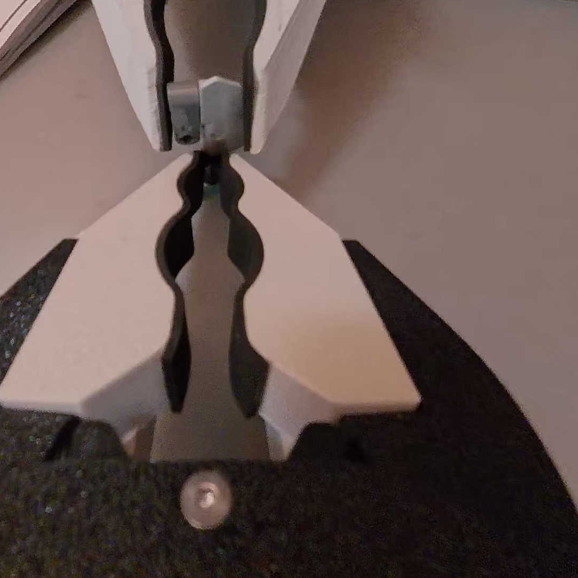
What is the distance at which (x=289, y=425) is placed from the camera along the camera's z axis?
77 mm

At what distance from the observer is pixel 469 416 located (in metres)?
0.074

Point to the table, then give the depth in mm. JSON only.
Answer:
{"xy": [473, 136], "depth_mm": 178}

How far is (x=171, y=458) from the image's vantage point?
14.4cm

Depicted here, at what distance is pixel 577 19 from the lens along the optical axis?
0.194 m

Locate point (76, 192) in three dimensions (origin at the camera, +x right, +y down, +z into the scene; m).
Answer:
(-0.084, -0.038, 0.151)

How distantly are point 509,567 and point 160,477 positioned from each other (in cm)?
3.8

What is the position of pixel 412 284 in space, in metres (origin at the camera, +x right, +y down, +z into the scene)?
(0.041, -0.004, 0.165)

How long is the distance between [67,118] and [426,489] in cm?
17.0

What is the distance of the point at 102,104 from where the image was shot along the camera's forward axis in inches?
6.21

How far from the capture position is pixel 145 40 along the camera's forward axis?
9.2cm

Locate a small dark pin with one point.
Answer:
[212,174]

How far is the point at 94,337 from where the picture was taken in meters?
0.072

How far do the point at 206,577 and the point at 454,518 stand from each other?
0.029 meters

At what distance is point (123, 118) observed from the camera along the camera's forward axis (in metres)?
0.158
